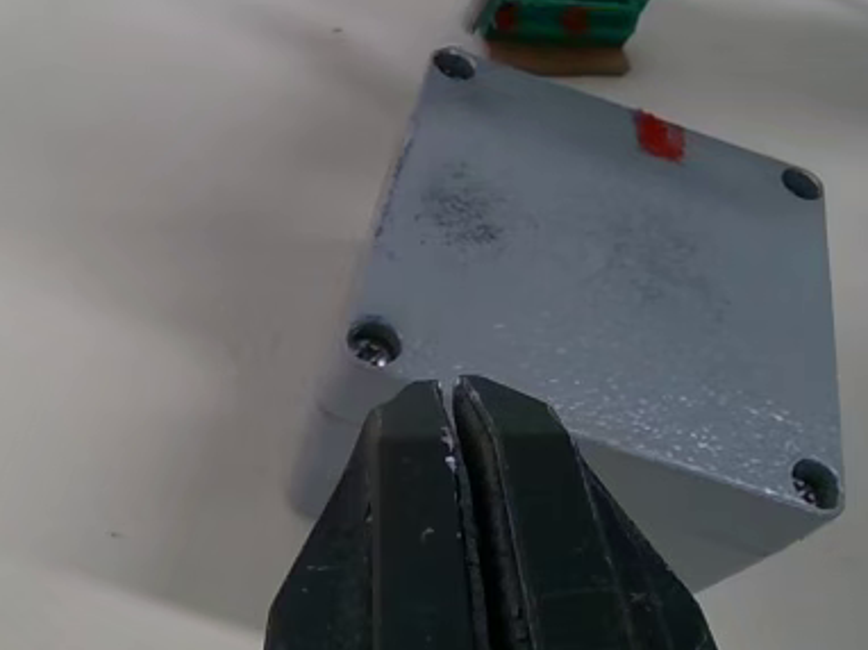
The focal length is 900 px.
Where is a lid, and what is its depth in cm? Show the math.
Location: (616, 282)
Endpoints: (384, 199), (833, 347)
Size in pixels = sqrt((833 - 384)**2 + (347 - 199)**2) = 473 px
True size ~ 7.5 cm
Distance = focal length * true size / size in pixels = 900 * 7.5 / 473 = 14.3 cm
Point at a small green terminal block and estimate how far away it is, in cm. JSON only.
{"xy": [562, 14], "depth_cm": 23.9}
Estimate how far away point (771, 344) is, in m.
0.14
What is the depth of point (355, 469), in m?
0.08
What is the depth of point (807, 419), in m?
0.13
